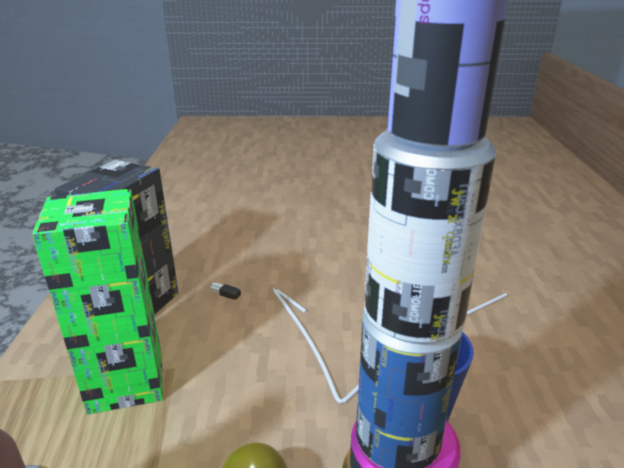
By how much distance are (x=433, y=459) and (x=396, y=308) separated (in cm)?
14.7

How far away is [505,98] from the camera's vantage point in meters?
1.352

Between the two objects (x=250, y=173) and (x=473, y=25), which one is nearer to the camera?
(x=473, y=25)

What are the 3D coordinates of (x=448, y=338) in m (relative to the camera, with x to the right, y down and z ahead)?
(0.083, 0.064, 0.322)

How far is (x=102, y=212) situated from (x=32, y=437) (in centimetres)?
23.1

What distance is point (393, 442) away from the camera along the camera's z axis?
0.366 metres

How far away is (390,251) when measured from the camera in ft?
0.976

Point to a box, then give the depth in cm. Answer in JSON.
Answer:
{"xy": [101, 297], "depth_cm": 45.9}

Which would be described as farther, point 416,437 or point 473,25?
point 416,437

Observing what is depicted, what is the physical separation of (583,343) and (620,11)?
2.080 m

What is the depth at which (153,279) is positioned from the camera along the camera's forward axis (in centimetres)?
63.7

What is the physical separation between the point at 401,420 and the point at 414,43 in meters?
0.240

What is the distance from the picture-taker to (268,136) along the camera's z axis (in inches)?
48.86

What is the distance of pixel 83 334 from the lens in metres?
0.472

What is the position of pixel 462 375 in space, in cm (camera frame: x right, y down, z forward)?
(12.8, 12.1, 44.7)

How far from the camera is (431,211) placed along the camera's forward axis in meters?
0.274

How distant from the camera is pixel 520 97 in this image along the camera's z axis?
1350 mm
